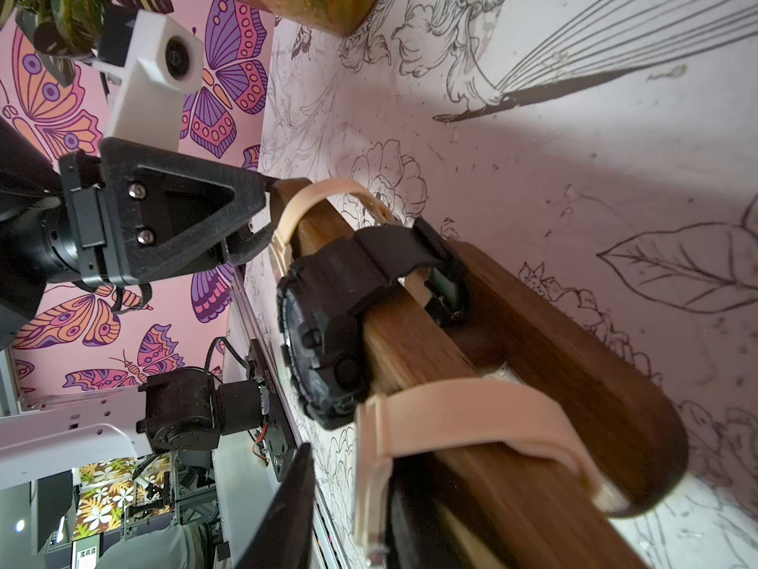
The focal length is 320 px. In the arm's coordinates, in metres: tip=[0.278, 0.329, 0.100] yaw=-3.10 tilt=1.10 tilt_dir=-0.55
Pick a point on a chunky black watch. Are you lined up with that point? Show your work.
Chunky black watch: at (324, 319)
Going straight down, the gripper lands at: (529, 407)
Offset right in the picture ≈ -0.003 m
Offset up in the picture ≈ 0.038 m
Picture right, in the arm's axes = (cos(yaw), sin(yaw)) = (cos(-3.10), sin(-3.10)) = (-0.999, -0.042)
Picture up, in the arm's axes = (-sin(yaw), cos(yaw)) = (0.042, -0.999)
Move = offset right × picture right + offset up × picture up = -0.003 × (-0.999, -0.042) + 0.038 × (0.042, -0.999) = (0.005, -0.038) m
Target = tip + move = (0.278, 0.329) + (0.005, -0.038) = (0.283, 0.291) m
Length of the move = √(0.005² + (-0.038)²) = 0.038 m
Lined up (within 0.02 m)? 0.038 ≥ 0.02, so no
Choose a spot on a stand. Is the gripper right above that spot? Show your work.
Stand: at (422, 359)
Going straight down, the gripper lands at: (529, 407)
Offset right in the picture ≈ 0.022 m (measured in the arm's xy plane; from this camera angle, the point appears left of the landing spot)
Offset up in the picture ≈ 0.030 m
Picture right, in the arm's axes = (cos(yaw), sin(yaw)) = (cos(-3.10), sin(-3.10)) = (-0.999, -0.042)
Picture up, in the arm's axes = (-sin(yaw), cos(yaw)) = (0.042, -0.999)
Move = offset right × picture right + offset up × picture up = 0.022 × (-0.999, -0.042) + 0.030 × (0.042, -0.999) = (-0.021, -0.031) m
Target = tip + move = (0.278, 0.329) + (-0.021, -0.031) = (0.257, 0.298) m
Length of the move = √((-0.021)² + (-0.031)²) = 0.037 m
Lined up (within 0.02 m)? 0.037 ≥ 0.02, so no
